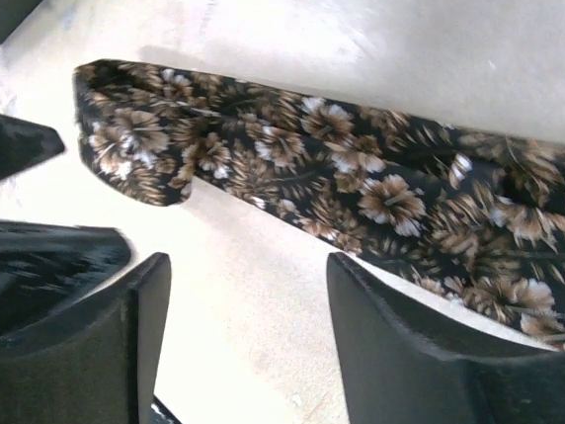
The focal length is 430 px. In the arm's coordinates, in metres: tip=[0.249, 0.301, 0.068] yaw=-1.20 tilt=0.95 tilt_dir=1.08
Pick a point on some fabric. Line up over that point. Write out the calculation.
Fabric: pixel (514, 221)
Spot straight below the gripper: (323, 233)
Error right in the image ~ 0.070 m
Error up in the image ~ 0.017 m
Image right, in the arm's axes = (cos(yaw), sin(yaw)) = (cos(-1.20), sin(-1.20)) = (0.362, -0.932)
Image up, in the arm's axes = (-sin(yaw), cos(yaw)) = (0.932, 0.362)
Move = error right * image right + error up * image up = 0.070 * (0.362, -0.932) + 0.017 * (0.932, 0.362) = (0.041, -0.059) m
Goal = tip + move = (0.249, 0.301) + (0.041, -0.059) = (0.290, 0.242) m
Length of the move = sqrt(0.041**2 + (-0.059)**2) = 0.072 m
Already lined up (within 0.02 m)? 0.072 >= 0.02, so no
